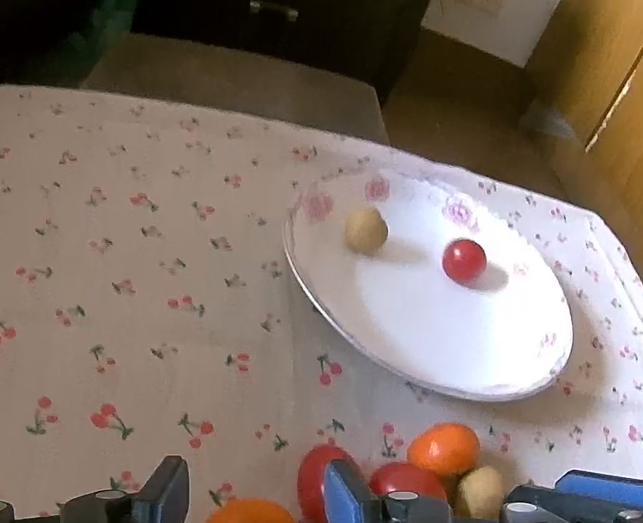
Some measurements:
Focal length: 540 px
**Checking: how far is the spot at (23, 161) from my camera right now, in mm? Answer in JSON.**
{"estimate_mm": 318}

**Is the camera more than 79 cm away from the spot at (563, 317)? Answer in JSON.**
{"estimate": false}

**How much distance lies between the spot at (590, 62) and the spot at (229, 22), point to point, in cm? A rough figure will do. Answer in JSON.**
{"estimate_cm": 85}

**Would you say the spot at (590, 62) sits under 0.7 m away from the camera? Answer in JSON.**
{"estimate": false}

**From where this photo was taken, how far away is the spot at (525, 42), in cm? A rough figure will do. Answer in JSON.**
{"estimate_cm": 141}

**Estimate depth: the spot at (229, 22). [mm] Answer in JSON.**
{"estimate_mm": 978}

